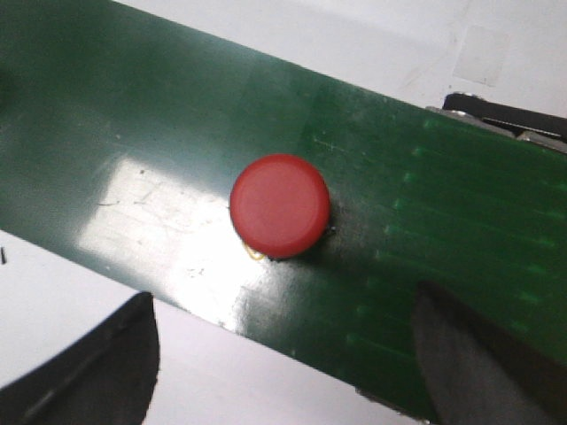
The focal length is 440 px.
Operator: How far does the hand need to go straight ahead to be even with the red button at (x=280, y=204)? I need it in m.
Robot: 0.054
